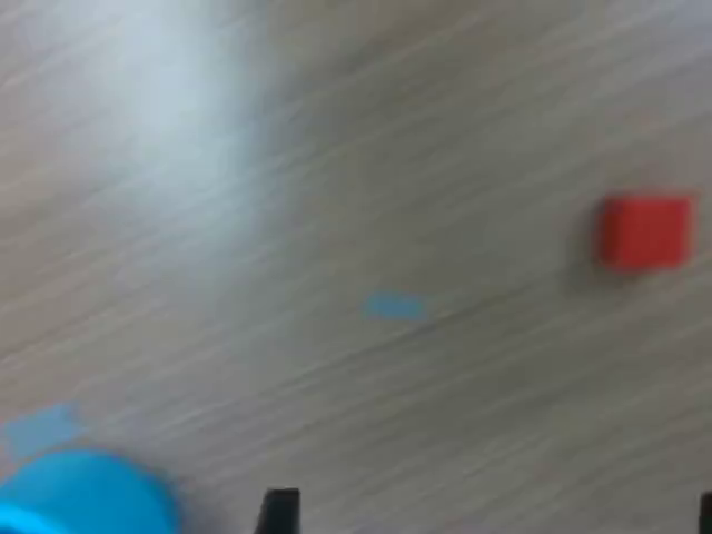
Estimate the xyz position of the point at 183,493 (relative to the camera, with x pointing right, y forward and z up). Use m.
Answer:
(-0.075, 0.298, -0.098)

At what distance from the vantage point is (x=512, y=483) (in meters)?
0.290

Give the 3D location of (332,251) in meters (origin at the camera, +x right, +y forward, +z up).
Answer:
(-0.010, 0.283, 0.007)

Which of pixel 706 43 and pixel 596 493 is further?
pixel 596 493

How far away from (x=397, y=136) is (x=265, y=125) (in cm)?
5.4

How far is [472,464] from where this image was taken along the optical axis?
0.950ft

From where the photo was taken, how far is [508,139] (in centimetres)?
27.3

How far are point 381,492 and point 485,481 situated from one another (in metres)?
0.045

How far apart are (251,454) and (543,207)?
0.161 metres

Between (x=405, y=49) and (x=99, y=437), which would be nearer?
(x=405, y=49)

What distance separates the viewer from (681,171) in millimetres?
270

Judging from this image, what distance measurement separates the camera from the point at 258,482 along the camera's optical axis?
29.6cm

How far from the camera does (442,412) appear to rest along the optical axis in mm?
288

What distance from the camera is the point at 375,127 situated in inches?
10.83

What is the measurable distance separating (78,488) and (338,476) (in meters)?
0.104

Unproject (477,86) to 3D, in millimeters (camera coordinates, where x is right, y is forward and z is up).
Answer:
(49, 271, 73)

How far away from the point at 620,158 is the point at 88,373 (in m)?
0.238

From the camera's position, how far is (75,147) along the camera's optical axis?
284 mm

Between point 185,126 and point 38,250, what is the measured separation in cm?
8.2

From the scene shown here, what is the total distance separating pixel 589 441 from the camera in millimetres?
286
